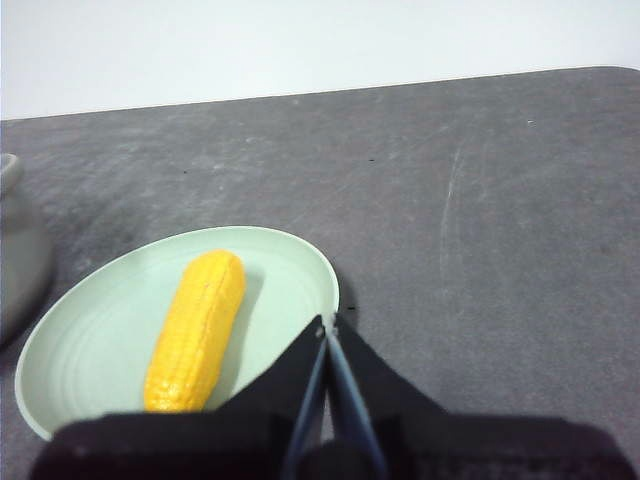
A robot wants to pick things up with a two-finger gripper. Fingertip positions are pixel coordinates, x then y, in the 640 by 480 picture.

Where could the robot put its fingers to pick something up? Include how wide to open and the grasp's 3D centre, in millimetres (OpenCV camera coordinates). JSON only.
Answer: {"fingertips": [[145, 360], [262, 316]], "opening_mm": 76, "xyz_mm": [-79, 64, 292]}

